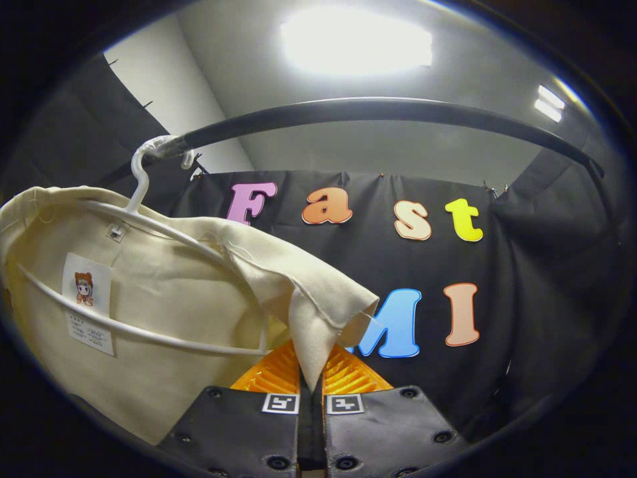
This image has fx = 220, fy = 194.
- Estimate how far from the lens the spot at pixel (241,96) is.
- I'd say 1.507 meters.
- What's the depth of the spot at pixel (279,135) in this frame?
- I'd say 2.019 meters.
- am i right that the spot at pixel (438,272) is further from camera than the spot at pixel (379,166)
True or false?
- false
